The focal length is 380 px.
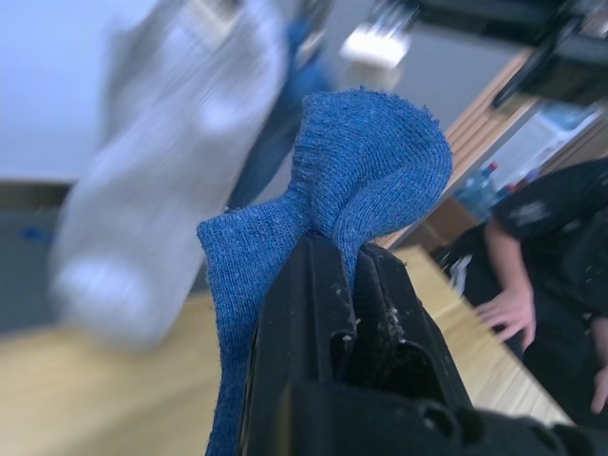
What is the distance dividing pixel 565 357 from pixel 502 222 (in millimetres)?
334

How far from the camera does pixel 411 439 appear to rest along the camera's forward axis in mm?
49

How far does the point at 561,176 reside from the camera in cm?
87.1

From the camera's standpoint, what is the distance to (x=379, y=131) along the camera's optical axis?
10.9cm

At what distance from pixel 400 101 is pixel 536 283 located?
0.941 metres

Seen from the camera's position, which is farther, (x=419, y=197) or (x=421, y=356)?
(x=419, y=197)

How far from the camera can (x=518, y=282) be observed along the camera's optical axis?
85.5 centimetres

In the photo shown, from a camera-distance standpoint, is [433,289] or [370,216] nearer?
[370,216]

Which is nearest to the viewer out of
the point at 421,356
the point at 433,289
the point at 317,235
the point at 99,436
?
the point at 421,356

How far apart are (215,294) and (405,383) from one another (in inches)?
2.14

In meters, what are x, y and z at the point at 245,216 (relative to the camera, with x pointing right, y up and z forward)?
(-0.016, 0.004, 0.106)

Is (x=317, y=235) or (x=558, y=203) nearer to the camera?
(x=317, y=235)

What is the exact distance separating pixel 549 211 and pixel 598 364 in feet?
1.149

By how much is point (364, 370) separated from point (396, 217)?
0.046m

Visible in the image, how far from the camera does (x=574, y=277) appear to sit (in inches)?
33.31

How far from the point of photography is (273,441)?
0.052 meters

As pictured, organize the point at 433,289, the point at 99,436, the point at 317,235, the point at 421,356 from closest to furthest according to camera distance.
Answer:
the point at 421,356 < the point at 317,235 < the point at 99,436 < the point at 433,289

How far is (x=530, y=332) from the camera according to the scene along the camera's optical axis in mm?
816

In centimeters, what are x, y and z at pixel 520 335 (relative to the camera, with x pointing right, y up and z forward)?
(47.3, -22.9, 80.6)

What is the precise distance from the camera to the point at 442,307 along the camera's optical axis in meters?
0.662

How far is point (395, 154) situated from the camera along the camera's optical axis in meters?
0.107

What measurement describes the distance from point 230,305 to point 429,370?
0.054 meters

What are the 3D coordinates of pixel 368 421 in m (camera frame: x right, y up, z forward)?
(0.009, -0.026, 0.050)
